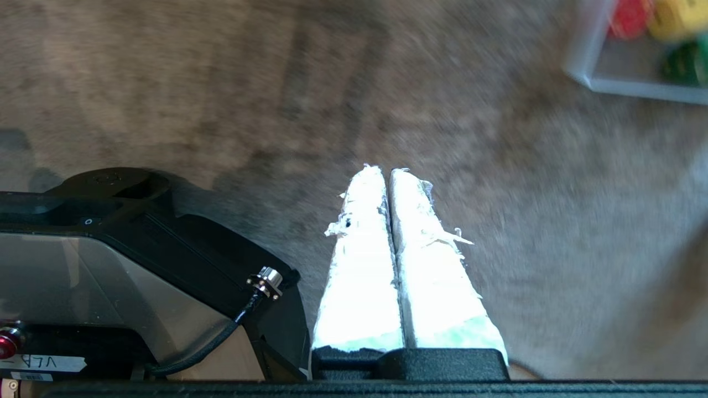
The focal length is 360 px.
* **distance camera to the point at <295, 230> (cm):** 55
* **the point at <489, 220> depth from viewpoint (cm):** 54
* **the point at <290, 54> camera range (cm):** 45
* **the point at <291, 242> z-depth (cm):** 56
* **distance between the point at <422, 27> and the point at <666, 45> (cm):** 30
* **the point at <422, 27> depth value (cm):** 43
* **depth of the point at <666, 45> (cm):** 43
